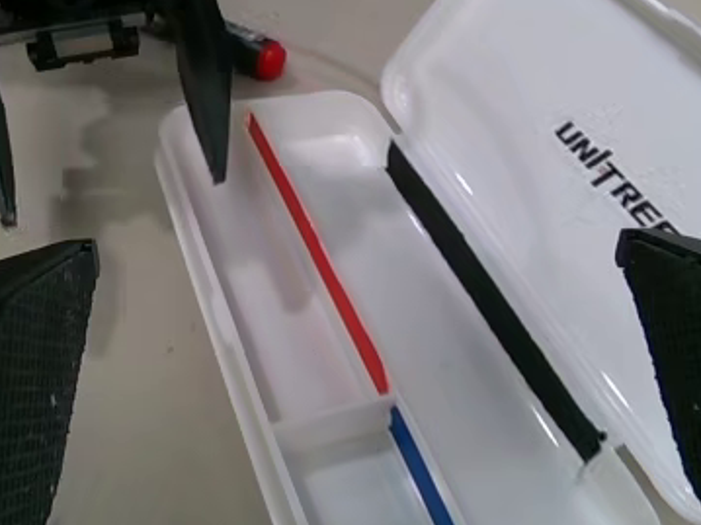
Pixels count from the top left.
farther one between pixel <430, 16> and pixel <47, 287>: Pixel <430, 16>.
pixel <215, 373> camera distance: 0.238 metres.
Euclidean distance pixel <455, 430> to pixel <430, 16>: 0.165 metres.
